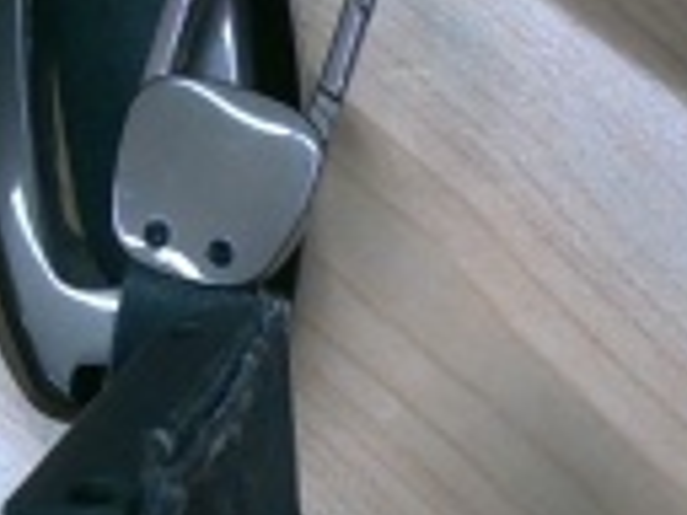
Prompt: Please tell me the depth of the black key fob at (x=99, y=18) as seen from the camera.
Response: 14.2 centimetres

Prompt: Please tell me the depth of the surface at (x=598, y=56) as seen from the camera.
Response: 15.0 centimetres

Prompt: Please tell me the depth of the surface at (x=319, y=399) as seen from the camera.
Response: 14.6 centimetres

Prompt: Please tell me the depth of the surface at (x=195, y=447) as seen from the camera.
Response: 7.8 centimetres

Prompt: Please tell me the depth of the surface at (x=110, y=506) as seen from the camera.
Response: 7.0 centimetres

